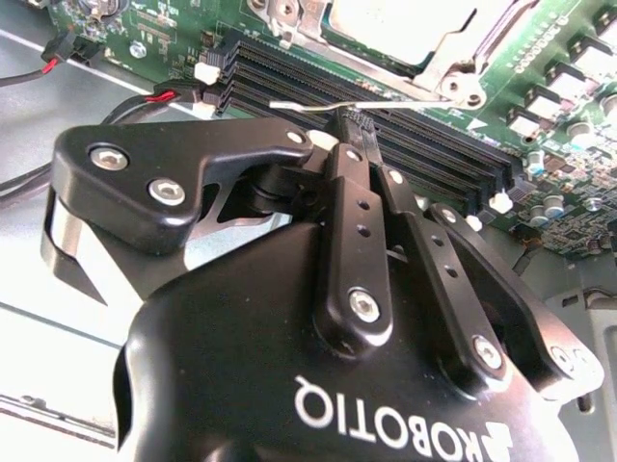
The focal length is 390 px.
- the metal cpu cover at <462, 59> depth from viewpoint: 141 mm
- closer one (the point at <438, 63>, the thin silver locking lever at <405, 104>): the point at <438, 63>
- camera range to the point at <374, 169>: 117 mm
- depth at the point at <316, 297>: 66 mm
